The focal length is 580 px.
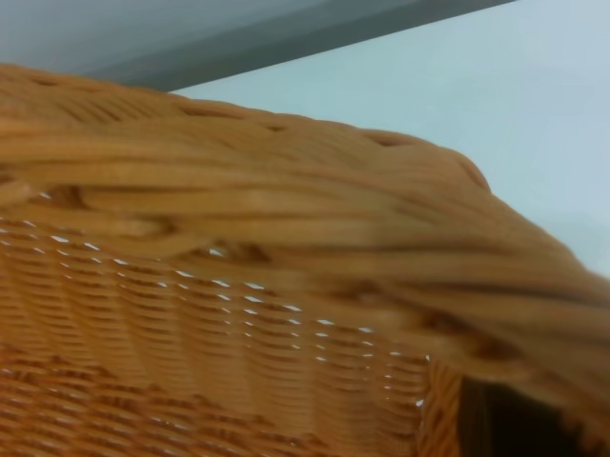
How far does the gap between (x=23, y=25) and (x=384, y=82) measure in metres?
0.329

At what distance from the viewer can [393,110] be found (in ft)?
1.717

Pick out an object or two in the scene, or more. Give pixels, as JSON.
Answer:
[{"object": "orange-tan wicker brown basket", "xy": [286, 238]}]

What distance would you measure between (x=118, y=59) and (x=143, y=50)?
1.05 inches

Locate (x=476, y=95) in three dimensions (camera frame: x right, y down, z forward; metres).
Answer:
(0.155, -0.121, 0.513)

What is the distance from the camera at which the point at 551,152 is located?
0.496 m

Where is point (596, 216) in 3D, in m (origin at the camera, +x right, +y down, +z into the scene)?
(0.245, -0.014, 0.484)

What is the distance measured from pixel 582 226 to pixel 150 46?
42.5cm

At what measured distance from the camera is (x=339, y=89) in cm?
53.5

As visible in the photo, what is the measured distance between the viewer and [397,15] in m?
0.546

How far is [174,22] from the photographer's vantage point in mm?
543

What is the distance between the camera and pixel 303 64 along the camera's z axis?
1.787ft

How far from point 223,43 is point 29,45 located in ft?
0.590

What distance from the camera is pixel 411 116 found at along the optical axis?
520 mm

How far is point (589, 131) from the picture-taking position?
0.493m
